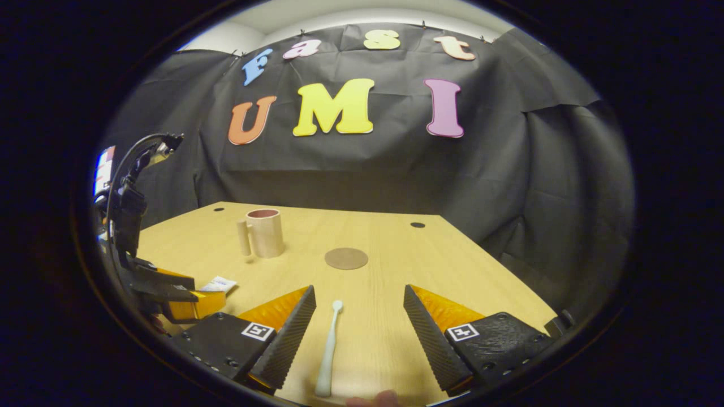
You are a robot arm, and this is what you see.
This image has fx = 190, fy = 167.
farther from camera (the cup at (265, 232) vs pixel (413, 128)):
pixel (413, 128)
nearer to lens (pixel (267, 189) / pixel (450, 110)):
pixel (450, 110)
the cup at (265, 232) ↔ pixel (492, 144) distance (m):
0.870
